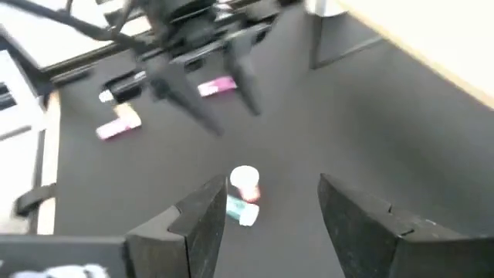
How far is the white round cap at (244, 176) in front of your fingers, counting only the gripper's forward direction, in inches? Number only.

6.7

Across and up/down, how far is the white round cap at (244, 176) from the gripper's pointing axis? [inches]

left 0.6 / down 3.5

